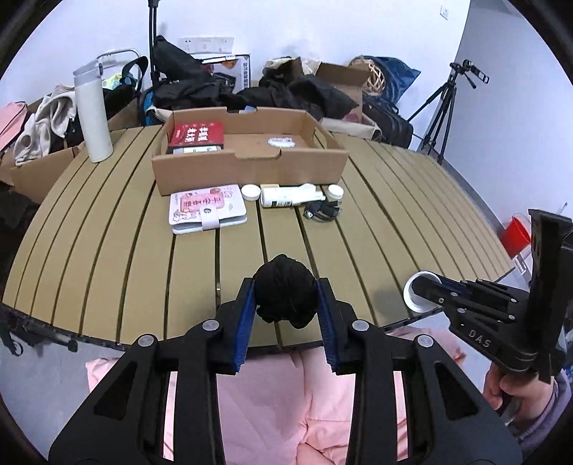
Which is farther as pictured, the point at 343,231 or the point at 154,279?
the point at 343,231

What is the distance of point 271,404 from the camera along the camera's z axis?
155mm

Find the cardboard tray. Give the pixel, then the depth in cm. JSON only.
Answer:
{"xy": [251, 168], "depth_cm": 31.8}

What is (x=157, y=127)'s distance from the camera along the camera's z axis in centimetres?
46.4

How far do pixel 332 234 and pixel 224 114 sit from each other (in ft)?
1.126

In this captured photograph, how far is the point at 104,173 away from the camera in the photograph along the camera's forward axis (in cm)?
31.9

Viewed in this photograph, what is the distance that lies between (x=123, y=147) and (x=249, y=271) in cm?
42.8

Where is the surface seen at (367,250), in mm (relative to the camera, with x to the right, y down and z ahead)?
(122, 33, 307)

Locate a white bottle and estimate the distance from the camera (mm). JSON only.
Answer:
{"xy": [292, 195], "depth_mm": 320}

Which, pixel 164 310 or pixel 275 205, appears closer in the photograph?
pixel 164 310

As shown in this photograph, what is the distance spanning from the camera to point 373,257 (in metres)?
0.301

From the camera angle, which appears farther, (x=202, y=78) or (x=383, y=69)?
(x=383, y=69)

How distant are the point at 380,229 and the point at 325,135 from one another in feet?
0.698

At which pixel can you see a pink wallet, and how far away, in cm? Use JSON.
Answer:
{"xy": [208, 209], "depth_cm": 27.7}

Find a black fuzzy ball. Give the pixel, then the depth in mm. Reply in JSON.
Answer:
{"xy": [285, 299], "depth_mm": 106}

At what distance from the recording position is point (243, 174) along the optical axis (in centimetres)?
32.1

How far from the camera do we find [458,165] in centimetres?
181.7

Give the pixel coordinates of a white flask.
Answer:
(92,114)

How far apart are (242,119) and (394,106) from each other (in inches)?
33.51

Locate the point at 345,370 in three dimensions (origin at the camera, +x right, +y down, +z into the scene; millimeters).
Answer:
(21, 50, 64)

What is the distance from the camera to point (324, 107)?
55.9 centimetres

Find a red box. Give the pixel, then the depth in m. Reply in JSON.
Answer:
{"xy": [197, 134], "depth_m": 0.381}

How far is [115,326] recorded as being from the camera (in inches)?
6.64
